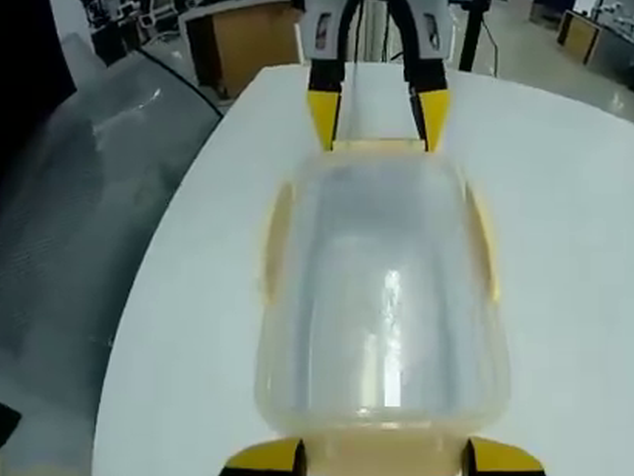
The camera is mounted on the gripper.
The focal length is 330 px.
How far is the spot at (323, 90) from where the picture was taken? 0.196 m.
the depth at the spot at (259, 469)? 0.076 m.
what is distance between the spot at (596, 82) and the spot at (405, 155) 4.325 m.
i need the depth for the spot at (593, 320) 0.200 m.
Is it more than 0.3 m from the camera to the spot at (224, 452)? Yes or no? No.
